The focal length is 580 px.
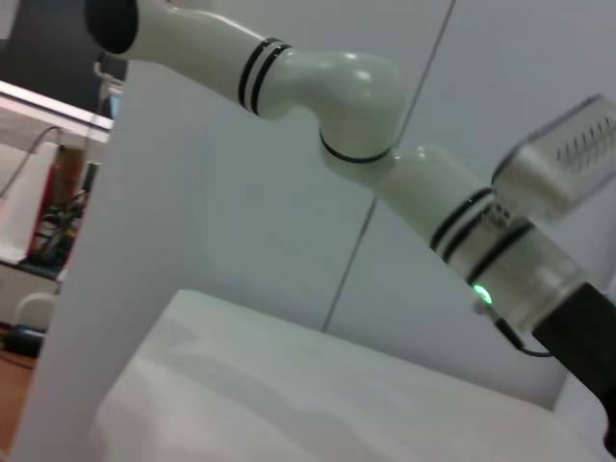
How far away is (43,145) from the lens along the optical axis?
200.1 cm

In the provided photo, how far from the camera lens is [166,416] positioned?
1.567 ft

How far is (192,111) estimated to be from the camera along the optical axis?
802mm

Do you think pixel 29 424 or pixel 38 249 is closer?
pixel 29 424

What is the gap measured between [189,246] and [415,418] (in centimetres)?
39.3

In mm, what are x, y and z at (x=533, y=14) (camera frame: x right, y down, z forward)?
(297, -296, 797)

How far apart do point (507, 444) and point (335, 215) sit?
37.0 cm

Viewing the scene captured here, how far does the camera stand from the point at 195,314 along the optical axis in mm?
728

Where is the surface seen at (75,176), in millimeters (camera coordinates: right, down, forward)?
(-865, -205, 2129)

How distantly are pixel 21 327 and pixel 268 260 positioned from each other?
146.2cm

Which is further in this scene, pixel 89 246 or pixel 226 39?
pixel 89 246

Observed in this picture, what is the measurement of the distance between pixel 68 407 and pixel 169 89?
1.647 ft

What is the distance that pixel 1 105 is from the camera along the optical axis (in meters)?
5.164

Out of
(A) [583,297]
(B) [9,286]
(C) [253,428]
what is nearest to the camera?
(A) [583,297]

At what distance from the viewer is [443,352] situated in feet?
2.943

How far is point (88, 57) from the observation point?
4.920m

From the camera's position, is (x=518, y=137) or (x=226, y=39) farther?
(x=518, y=137)

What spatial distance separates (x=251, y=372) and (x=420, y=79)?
45.6 cm

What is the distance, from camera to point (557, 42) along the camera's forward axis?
809 millimetres

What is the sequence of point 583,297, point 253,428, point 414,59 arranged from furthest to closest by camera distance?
point 414,59 → point 253,428 → point 583,297

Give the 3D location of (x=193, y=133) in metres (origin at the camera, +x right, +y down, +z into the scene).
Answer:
(-0.167, -0.138, 0.809)

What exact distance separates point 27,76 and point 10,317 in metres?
3.635

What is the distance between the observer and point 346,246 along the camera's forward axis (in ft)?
2.801
